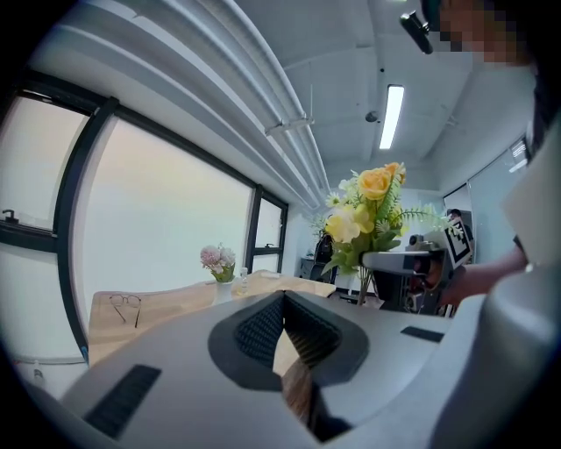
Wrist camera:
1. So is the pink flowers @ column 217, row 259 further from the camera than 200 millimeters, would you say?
Yes
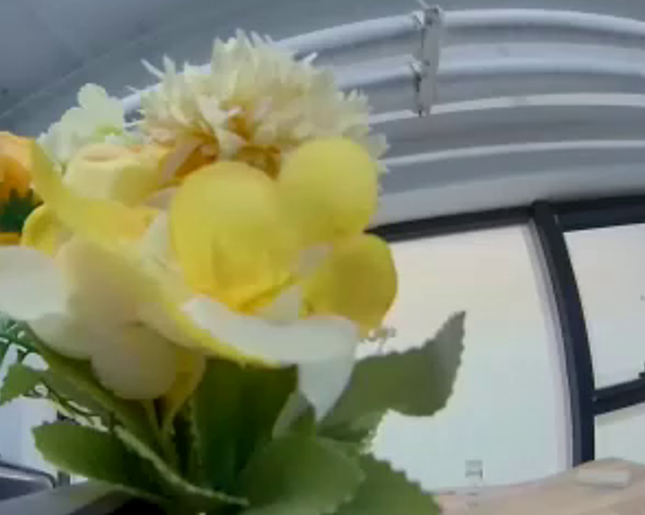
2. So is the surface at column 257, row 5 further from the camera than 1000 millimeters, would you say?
Yes
